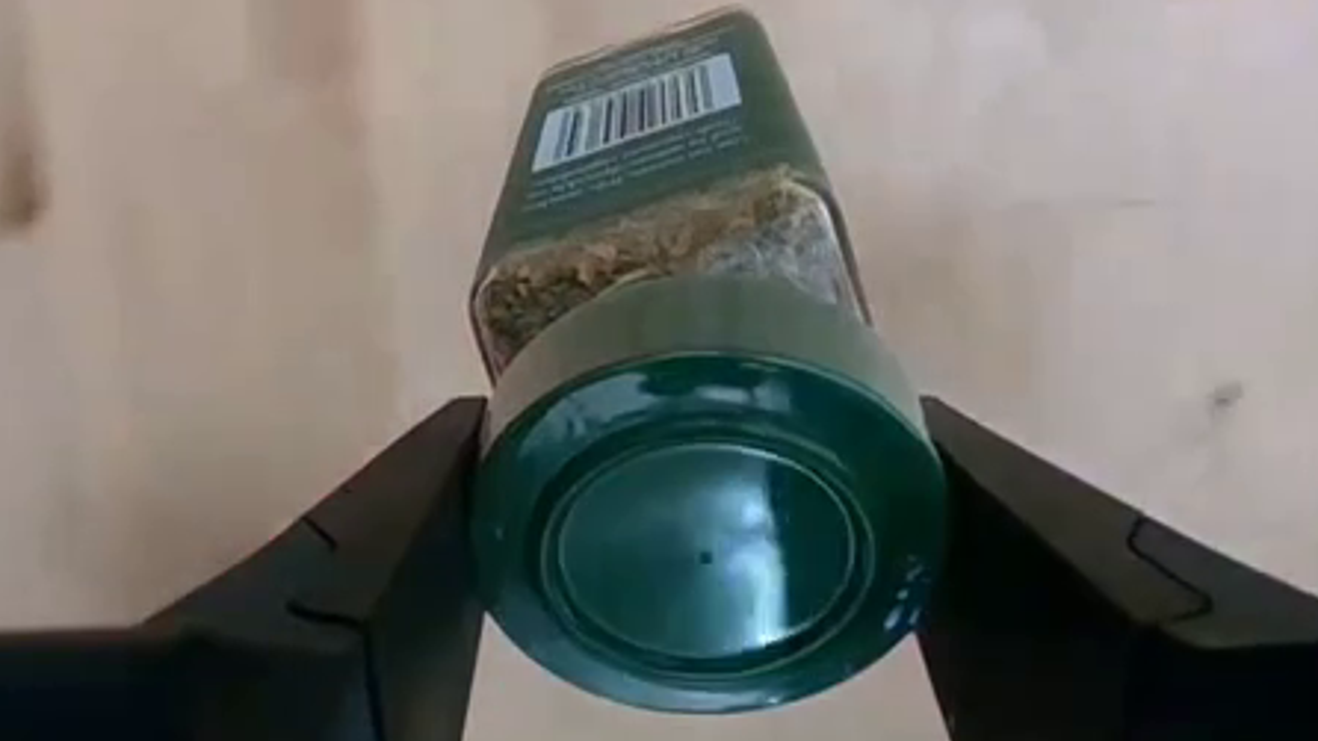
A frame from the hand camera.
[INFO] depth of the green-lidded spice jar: 80 mm
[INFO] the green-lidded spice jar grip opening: 37 mm
